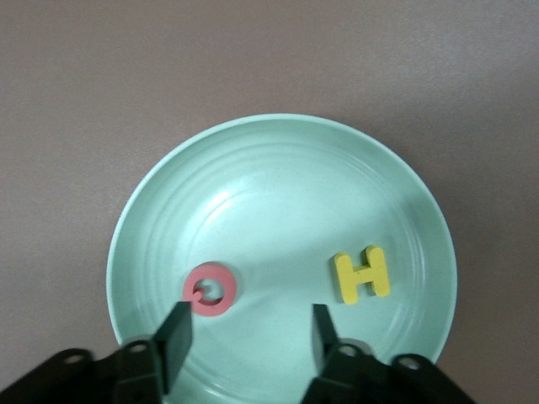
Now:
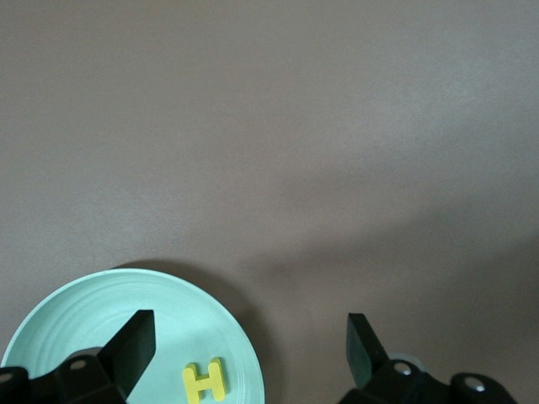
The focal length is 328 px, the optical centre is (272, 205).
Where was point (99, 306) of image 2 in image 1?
[220, 182]
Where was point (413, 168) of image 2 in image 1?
out of view
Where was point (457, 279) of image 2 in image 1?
out of view
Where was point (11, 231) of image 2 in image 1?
[94, 86]
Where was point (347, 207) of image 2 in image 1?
out of view
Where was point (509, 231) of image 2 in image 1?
out of view
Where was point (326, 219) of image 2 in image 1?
[522, 55]
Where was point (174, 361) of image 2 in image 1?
[319, 251]
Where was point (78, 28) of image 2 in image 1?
out of view
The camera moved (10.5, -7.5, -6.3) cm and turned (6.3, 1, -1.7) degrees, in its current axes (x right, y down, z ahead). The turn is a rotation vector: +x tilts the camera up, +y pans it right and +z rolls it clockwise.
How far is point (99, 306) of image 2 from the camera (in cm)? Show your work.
Match in image 1: (220, 182)
Lens distortion: small
Corrected for the turn = (220, 182) rotated by (-6.3, -1, 1.7) degrees = (214, 216)
Shift in x = 214 − 99 = 115 px
Pixels from centre = 214 − 272 = -58 px
Depth = (focal length × move right − pixels from centre × move ahead) ÷ shift = (328 × 10.5 − (-58) × (-6.3)) ÷ 115 = (3444 − 365.4) ÷ 115 = 3078.6 ÷ 115 = 26.8 cm
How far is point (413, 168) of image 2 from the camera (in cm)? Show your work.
Match in image 1: out of view, so can't triangulate
Depth by eye ≈ 26.9 cm
